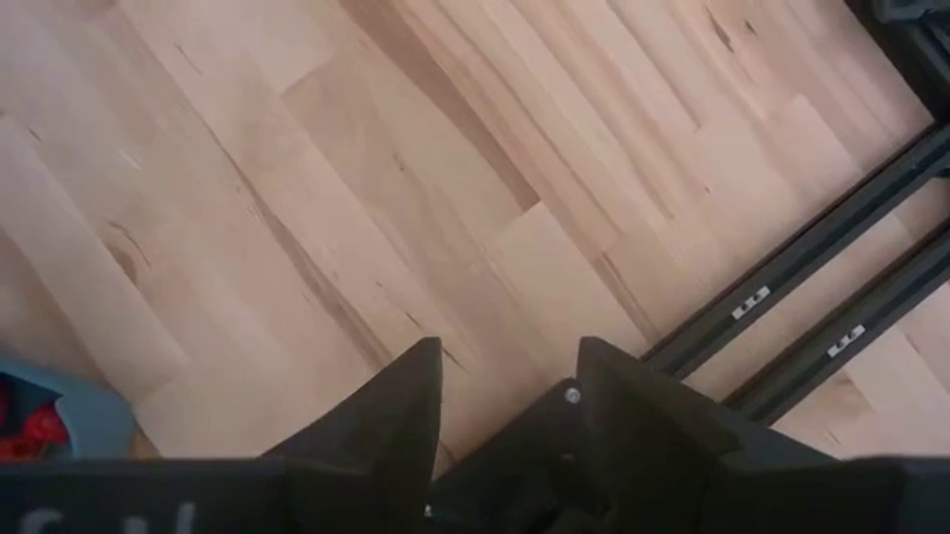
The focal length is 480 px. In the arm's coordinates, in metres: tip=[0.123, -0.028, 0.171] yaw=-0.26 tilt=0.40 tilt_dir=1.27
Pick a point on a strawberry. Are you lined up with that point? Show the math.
Strawberry: pixel (45, 429)
Spot straight below the gripper: (483, 314)
Error right in the picture ~ -0.240 m
Error up in the picture ~ -0.062 m
Picture right, in the arm's axes = (cos(yaw), sin(yaw)) = (cos(-0.26), sin(-0.26)) = (0.966, -0.257)
Picture up, in the arm's axes = (-sin(yaw), cos(yaw)) = (0.257, 0.966)
Move = error right * picture right + error up * picture up = -0.240 * (0.966, -0.257) + (-0.062) * (0.257, 0.966) = (-0.248, 0.002) m
Target = tip + move = (0.123, -0.028) + (-0.248, 0.002) = (-0.125, -0.026) m
Distance to move = sqrt((-0.248)**2 + 0.002**2) = 0.248 m
Lined up (within 0.02 m)? 0.248 >= 0.02, so no
